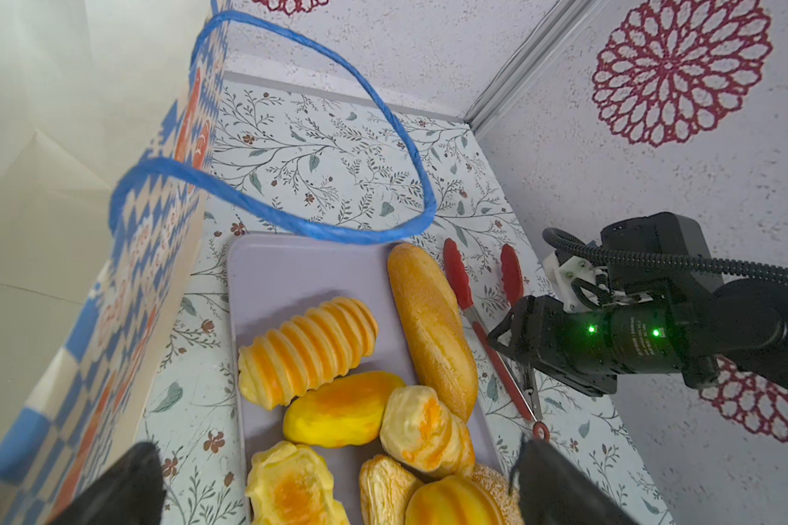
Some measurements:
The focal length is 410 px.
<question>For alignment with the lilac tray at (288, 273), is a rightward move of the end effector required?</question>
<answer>No.</answer>
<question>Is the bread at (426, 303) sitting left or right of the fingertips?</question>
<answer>Right.</answer>
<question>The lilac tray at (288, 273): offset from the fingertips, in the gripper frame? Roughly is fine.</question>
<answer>6 centimetres to the left / 15 centimetres down / 32 centimetres forward.</answer>
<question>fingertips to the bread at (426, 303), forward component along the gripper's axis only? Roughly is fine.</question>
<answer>About 30 centimetres.</answer>
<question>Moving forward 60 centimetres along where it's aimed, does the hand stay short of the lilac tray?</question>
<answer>No.</answer>
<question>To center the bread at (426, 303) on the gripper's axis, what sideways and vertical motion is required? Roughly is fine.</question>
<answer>9 centimetres to the right / 18 centimetres down.</answer>
